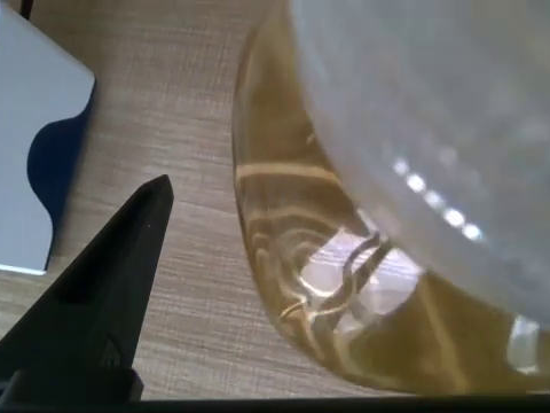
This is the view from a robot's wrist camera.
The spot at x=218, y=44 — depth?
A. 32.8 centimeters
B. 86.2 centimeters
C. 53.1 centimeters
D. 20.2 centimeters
D. 20.2 centimeters
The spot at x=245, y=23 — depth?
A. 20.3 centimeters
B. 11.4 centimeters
A. 20.3 centimeters
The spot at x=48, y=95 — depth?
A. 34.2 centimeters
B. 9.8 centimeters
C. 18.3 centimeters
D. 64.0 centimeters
C. 18.3 centimeters
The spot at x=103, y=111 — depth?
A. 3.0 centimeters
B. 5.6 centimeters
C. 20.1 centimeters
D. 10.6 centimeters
C. 20.1 centimeters
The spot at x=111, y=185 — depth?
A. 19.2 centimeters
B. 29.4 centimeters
A. 19.2 centimeters
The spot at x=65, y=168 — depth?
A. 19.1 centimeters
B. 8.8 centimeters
A. 19.1 centimeters
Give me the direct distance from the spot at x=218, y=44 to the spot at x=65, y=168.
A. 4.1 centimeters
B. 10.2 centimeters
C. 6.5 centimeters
B. 10.2 centimeters
